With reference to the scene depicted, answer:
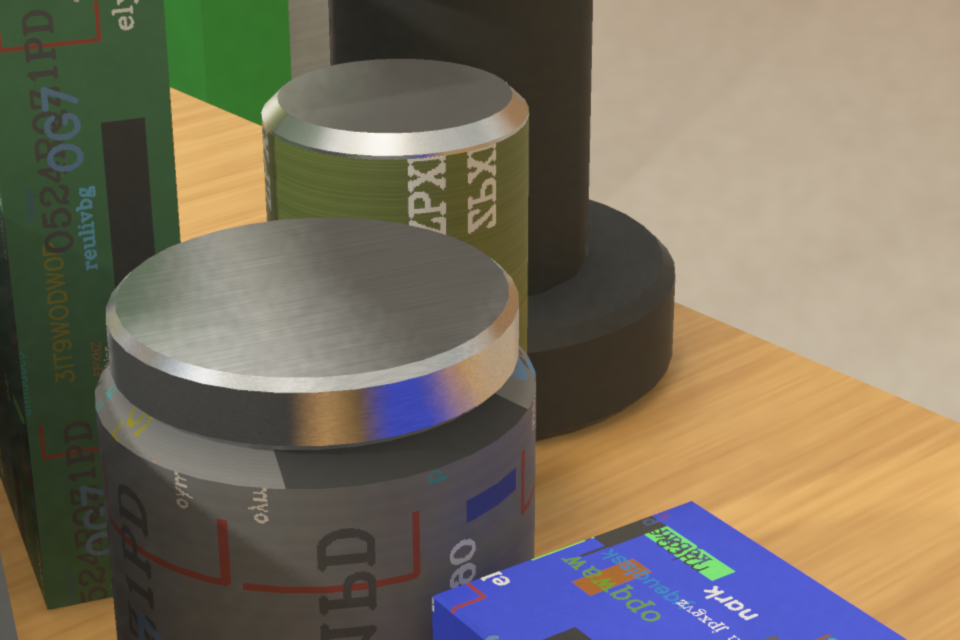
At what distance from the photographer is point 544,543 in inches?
21.05

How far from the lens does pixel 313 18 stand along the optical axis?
6.829 feet

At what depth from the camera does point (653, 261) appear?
619 mm

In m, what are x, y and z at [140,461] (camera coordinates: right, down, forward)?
(-0.064, 0.027, 0.378)

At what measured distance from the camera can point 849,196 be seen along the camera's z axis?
9.080 feet

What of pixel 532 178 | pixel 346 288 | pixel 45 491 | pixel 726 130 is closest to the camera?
pixel 346 288

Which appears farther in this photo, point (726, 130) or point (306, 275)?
point (726, 130)

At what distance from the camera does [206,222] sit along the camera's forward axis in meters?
0.743

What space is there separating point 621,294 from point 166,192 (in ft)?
0.563

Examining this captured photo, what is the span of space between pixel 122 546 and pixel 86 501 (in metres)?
0.105

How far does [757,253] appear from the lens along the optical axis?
2.585m

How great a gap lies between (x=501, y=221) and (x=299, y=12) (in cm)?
161.9

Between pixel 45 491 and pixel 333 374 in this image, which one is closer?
pixel 333 374

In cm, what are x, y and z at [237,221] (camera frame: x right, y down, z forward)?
(-9.0, -3.7, 74.4)

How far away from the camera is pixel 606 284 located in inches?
23.76

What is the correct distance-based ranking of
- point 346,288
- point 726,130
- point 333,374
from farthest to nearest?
point 726,130 > point 346,288 > point 333,374

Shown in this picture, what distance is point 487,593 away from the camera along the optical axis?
1.231ft

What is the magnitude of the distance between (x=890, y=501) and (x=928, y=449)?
3.4 centimetres

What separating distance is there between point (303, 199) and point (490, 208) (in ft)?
0.147

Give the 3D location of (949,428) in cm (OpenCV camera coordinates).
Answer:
(13.9, 3.2, 59.3)

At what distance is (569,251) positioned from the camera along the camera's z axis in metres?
0.603
